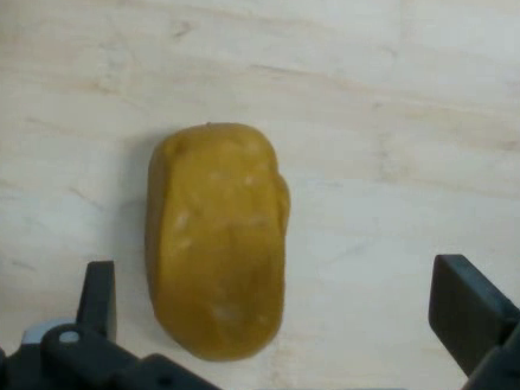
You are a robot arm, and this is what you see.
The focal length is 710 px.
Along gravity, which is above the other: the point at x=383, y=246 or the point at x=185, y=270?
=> point at x=185, y=270
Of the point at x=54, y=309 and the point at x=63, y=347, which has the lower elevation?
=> point at x=54, y=309
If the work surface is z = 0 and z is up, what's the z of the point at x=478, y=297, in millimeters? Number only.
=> 152
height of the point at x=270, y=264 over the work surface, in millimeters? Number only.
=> 47
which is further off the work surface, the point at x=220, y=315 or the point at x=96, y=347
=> point at x=96, y=347
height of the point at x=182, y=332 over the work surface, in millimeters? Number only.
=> 30
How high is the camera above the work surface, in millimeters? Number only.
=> 297
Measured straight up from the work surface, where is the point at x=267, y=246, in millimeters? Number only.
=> 48
